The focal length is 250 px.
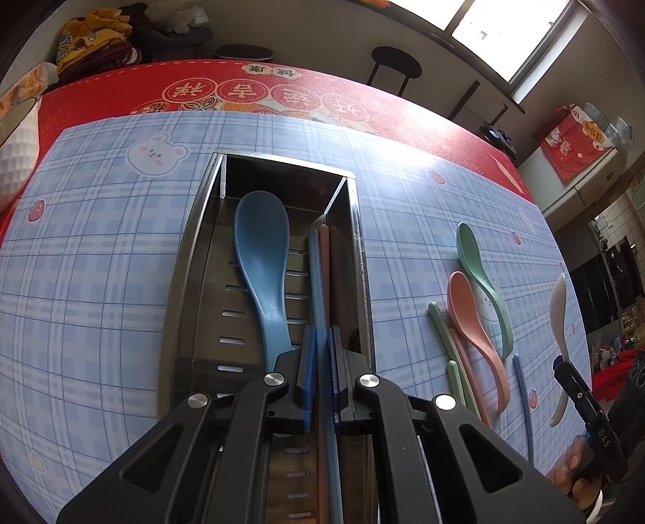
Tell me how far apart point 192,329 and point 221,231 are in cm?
6.9

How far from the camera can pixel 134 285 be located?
4.81 inches

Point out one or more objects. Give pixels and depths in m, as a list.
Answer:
- blue chopstick (321,306): 0.142 m

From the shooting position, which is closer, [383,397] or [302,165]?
[383,397]

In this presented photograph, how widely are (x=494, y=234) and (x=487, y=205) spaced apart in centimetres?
6.5

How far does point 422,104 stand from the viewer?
107.7 cm

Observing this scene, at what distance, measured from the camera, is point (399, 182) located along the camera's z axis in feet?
0.82

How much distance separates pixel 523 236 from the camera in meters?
0.33

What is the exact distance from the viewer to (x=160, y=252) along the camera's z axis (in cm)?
13.7

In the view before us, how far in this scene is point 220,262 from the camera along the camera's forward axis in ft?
0.49

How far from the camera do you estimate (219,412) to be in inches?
2.66

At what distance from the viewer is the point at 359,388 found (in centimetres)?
7.6

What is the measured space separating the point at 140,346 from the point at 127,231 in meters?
0.08

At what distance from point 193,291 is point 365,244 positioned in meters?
0.13

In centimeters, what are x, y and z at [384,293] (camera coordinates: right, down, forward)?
(4.7, 1.8, 17.9)

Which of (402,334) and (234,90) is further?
(234,90)

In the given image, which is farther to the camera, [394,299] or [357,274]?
[394,299]

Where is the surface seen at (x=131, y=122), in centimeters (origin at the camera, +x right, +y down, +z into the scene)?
(-20.5, -15.8, 17.5)
